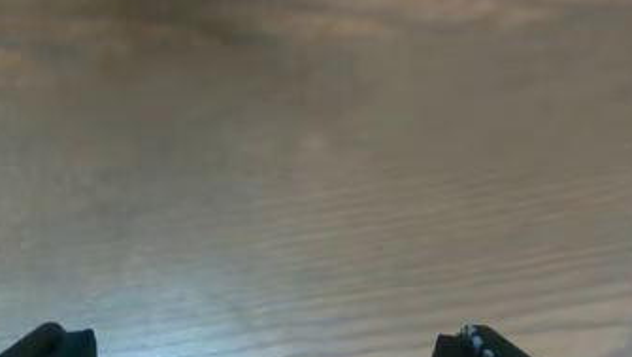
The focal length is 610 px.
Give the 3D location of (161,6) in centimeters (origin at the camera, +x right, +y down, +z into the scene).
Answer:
(-7.5, -8.3, 28.9)

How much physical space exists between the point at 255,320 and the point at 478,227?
0.13 metres

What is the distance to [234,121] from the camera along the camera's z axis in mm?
297

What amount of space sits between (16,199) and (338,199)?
0.498ft

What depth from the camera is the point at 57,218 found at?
0.27 metres

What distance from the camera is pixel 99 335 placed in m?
0.27

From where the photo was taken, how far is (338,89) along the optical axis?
0.31 m

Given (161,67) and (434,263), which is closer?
(161,67)

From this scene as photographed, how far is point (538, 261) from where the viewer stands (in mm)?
341

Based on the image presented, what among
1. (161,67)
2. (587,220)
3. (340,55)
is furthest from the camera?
(587,220)

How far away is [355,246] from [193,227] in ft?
0.27

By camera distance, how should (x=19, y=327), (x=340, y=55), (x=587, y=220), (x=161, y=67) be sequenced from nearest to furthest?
(x=19, y=327)
(x=161, y=67)
(x=340, y=55)
(x=587, y=220)

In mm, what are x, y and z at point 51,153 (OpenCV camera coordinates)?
(-120, -11, 270)

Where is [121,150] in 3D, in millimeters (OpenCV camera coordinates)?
(-91, -13, 280)

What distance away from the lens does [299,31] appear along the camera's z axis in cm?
30.9

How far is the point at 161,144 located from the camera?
0.28 metres

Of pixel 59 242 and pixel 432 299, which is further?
pixel 432 299

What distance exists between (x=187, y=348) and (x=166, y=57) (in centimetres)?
13.7

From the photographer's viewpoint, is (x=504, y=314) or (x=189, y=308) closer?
(x=189, y=308)

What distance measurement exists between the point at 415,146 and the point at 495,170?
47 millimetres

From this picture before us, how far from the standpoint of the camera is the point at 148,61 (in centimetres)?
28.6

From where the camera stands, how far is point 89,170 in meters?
0.28

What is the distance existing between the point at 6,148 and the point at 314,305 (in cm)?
16.1
